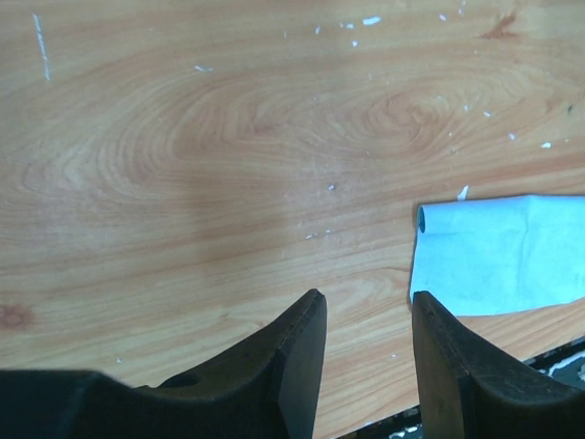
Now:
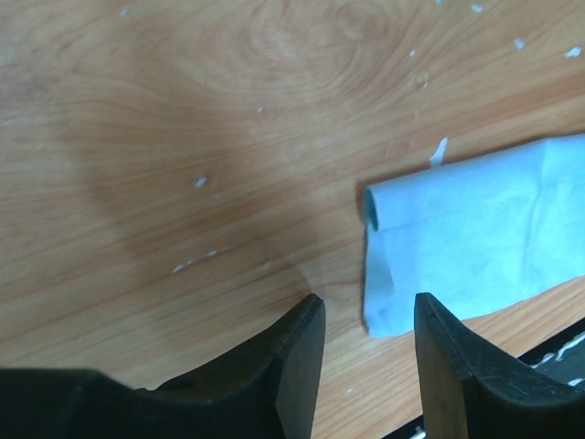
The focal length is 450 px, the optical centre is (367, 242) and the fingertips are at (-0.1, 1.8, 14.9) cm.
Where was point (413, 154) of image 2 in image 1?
[448, 191]
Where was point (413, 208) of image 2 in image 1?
[446, 224]
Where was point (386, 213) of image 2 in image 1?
[430, 224]
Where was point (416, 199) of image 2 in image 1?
[448, 219]
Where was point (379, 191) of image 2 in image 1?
[427, 209]
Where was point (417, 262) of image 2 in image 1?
[446, 263]
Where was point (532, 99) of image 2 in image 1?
[521, 169]
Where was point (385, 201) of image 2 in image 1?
[430, 216]
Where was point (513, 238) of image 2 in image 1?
[510, 259]
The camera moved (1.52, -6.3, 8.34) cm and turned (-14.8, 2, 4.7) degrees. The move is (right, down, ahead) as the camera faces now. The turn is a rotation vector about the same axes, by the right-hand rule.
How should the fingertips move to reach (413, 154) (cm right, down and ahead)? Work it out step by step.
In image 1: (448, 191)
Lens distortion: small
Corrected for the turn = (448, 191) rotated by (14.8, -2, -4.7) degrees = (427, 61)
Disparity in y = 61 - 154 = -93 px
Pixels from centre = 61 - 242 = -181 px
Depth = (focal length * move down - pixels from centre * move ahead) / disparity = (450 * (-6.3) - (-181) * 8.34) / (-93) = (-2835 - (-1509.54)) / (-93) = -1325.46 / (-93) = 14.3 cm
Right of the camera = (x - centre x) * depth / focal length = (413 - 367) * 14.3 / 450 = 1.5 cm
Down from the camera = (y - centre y) * depth / focal length = (154 - 242) * 14.3 / 450 = -2.8 cm
From the fingertips = (right, down, depth) - fingertips = (1.5, -2.8, 14.3) - (-0.1, 1.8, 14.9) = (1.6, -4.6, -0.6) cm
Would closing now pinch that exact spot? no
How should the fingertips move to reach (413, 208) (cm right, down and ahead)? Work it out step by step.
In image 1: (446, 224)
Lens distortion: small
Corrected for the turn = (446, 224) rotated by (14.8, -2, -4.7) degrees = (426, 98)
Disparity in y = 98 - 208 = -110 px
Pixels from centre = 98 - 242 = -144 px
Depth = (focal length * move down - pixels from centre * move ahead) / disparity = (450 * (-6.3) - (-144) * 8.34) / (-110) = (-2835 - (-1200.96)) / (-110) = -1634.04 / (-110) = 14.9 cm
Right of the camera = (x - centre x) * depth / focal length = (413 - 367) * 14.9 / 450 = 1.5 cm
Down from the camera = (y - centre y) * depth / focal length = (208 - 242) * 14.9 / 450 = -1.1 cm
From the fingertips = (right, down, depth) - fingertips = (1.5, -1.1, 14.9) - (-0.1, 1.8, 14.9) = (1.6, -2.9, 0.0) cm
Would closing now pinch that exact spot? no
